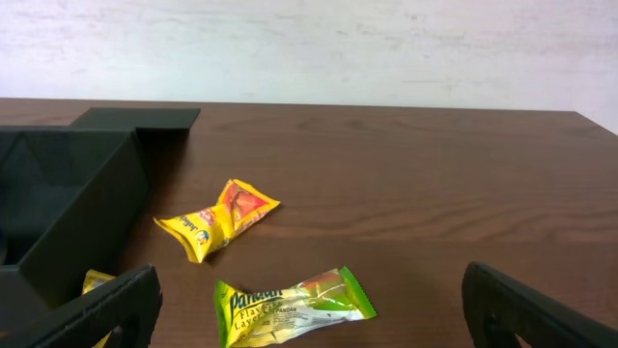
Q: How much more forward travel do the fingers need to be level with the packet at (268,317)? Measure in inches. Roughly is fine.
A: 4 inches
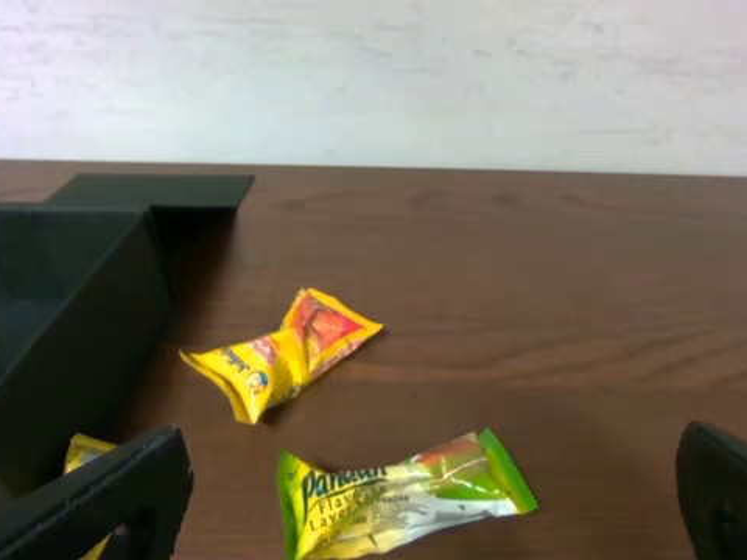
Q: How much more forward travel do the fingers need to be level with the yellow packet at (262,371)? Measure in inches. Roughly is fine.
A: 7 inches
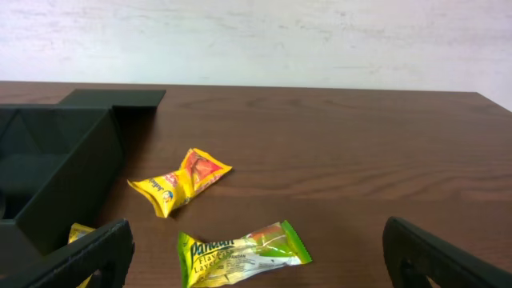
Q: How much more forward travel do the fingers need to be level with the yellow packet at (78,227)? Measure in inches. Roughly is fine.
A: 5 inches
